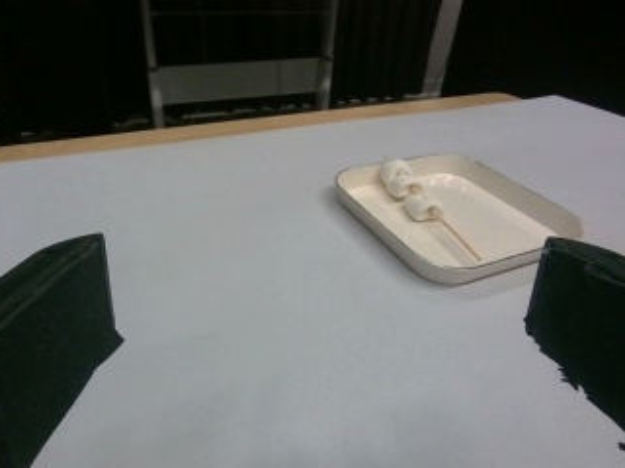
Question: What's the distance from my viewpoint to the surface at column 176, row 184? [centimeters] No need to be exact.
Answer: 37

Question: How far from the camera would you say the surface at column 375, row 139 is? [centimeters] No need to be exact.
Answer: 49

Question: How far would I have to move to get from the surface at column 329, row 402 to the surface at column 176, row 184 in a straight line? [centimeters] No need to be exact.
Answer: 24

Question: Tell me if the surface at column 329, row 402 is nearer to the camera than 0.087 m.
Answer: Nope

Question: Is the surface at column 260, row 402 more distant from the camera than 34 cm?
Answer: Nope

